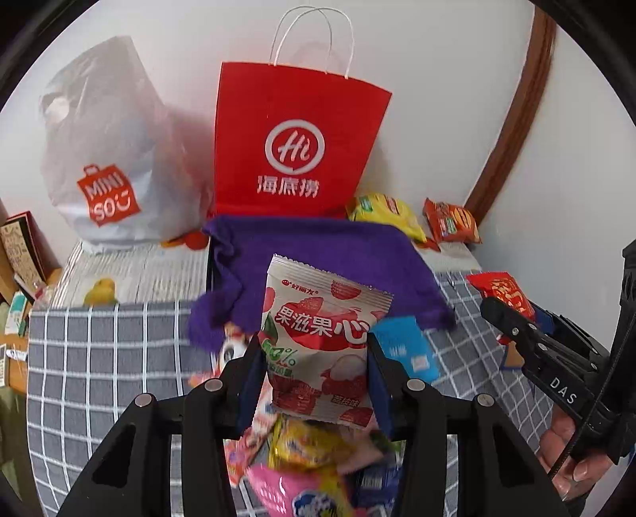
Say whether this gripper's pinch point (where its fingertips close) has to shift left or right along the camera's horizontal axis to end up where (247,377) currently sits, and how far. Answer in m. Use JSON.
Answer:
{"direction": "left", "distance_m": 0.023}

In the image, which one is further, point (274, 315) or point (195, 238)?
point (195, 238)

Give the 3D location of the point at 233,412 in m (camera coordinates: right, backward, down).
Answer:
(-0.025, -0.065, 0.042)

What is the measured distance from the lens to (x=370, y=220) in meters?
0.445

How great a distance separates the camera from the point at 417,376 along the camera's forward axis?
22.3 centimetres

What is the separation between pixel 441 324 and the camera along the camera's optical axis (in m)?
0.340

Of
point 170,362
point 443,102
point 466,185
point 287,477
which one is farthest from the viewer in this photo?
point 466,185

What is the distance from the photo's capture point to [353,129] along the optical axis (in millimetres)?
295

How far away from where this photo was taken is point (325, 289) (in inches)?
4.59

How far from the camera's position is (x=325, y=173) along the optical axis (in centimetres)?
34.8

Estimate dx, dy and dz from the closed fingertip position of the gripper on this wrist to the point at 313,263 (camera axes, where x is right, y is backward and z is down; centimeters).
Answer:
(-0.1, -24.5, -5.4)

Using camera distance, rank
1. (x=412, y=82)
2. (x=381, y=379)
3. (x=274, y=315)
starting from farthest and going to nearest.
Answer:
(x=412, y=82) > (x=274, y=315) > (x=381, y=379)

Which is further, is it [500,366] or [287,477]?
[500,366]

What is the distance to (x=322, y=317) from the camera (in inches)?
4.22

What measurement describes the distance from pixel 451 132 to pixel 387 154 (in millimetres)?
192

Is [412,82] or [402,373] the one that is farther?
[412,82]

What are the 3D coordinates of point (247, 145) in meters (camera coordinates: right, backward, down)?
(-0.091, -0.291, -0.179)

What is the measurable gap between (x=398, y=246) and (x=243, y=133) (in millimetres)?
322

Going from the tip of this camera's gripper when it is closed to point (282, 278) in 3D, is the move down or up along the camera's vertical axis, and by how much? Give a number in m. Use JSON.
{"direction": "up", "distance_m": 0.034}

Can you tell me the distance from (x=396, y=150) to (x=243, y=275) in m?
0.418

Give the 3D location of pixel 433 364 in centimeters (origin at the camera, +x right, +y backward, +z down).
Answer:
(13.4, -23.8, 9.9)

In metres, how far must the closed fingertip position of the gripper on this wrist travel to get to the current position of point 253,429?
0.123

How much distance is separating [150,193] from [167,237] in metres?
0.093

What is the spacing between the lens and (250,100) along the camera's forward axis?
0.789ft

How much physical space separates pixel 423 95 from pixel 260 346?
21.86 inches

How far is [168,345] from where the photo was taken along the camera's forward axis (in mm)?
234

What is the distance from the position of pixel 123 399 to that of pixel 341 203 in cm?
41.8
